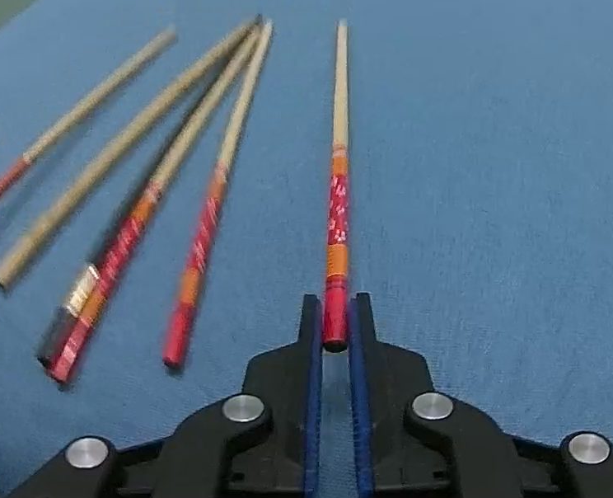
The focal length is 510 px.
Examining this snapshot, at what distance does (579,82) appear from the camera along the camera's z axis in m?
0.24

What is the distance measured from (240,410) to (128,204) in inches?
5.58

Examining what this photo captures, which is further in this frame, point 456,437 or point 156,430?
point 156,430

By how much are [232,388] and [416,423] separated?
84mm

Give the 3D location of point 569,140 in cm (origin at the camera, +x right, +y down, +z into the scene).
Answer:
(12.0, -4.7, 20.5)

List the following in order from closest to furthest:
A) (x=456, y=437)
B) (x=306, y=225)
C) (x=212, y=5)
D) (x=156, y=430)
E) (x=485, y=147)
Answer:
(x=456, y=437) → (x=156, y=430) → (x=306, y=225) → (x=485, y=147) → (x=212, y=5)

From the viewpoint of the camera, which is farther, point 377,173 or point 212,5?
point 212,5

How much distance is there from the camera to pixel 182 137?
0.734 feet

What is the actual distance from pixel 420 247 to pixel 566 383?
7.0 centimetres

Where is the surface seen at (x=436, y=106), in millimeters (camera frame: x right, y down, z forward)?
(62, -67, 230)

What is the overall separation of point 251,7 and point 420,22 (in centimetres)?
12.5

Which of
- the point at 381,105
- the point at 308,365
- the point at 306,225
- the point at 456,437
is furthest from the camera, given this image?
the point at 381,105

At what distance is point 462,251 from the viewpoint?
0.562 ft

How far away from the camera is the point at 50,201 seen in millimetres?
211

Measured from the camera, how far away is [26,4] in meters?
1.35

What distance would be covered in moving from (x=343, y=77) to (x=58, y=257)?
0.16 metres

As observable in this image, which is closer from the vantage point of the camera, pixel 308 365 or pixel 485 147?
pixel 308 365

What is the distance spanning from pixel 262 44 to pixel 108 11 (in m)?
0.19

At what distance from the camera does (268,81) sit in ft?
0.85

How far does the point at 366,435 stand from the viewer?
7.5 cm

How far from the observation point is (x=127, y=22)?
0.35m

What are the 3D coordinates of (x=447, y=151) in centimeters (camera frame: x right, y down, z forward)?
(6.0, -4.1, 20.8)

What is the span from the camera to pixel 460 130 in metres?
0.22
